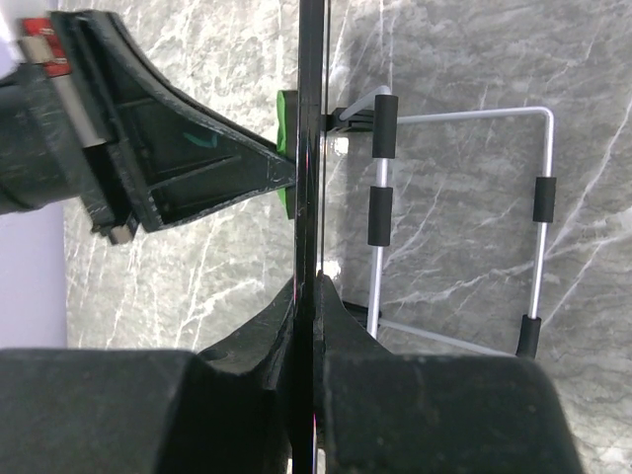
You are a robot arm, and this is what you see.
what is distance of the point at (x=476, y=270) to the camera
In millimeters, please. Roughly 258mm.
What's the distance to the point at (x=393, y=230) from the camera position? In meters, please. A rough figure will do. Roughly 0.29m from the viewpoint.
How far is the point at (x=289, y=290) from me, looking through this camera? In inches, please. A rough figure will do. The depth is 5in.
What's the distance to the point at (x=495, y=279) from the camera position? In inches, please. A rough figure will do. That's 10in.
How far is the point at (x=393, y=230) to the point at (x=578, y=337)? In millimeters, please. About 133mm.
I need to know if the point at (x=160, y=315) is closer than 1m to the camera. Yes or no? Yes.
